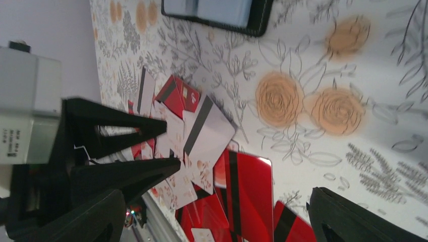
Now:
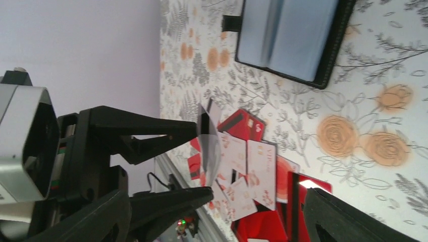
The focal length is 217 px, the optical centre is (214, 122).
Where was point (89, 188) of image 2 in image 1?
moved
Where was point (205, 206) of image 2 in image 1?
[150, 194]
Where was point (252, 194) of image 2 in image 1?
[192, 180]
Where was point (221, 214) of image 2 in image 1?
[165, 201]
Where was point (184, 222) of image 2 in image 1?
[133, 211]
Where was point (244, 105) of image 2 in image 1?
[177, 71]
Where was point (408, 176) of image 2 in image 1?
[362, 146]
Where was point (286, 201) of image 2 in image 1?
[225, 186]
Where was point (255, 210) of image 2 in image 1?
[196, 198]
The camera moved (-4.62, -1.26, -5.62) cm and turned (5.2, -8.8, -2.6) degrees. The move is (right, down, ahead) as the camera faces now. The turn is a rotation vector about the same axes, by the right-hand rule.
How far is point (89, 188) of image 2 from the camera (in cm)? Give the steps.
Match in image 1: it moved, so can't triangulate
Depth by eye ≈ 13.6 cm
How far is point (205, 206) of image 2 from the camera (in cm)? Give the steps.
Match in image 1: (150, 194)
Lens distortion: small
Corrected for the turn = (150, 194) rotated by (-5.2, 8.8, 2.6) degrees = (180, 211)
Parallax in x = 180 - 205 = -25 px
Pixels from centre = 180 - 214 = -34 px
Depth = (focal length * move right - pixels from centre * move ahead) / parallax = (217 * (-4.62) - (-34) * (-5.62)) / (-25) = (-1002.54 - 191.08) / (-25) = -1193.62 / (-25) = 47.7 cm
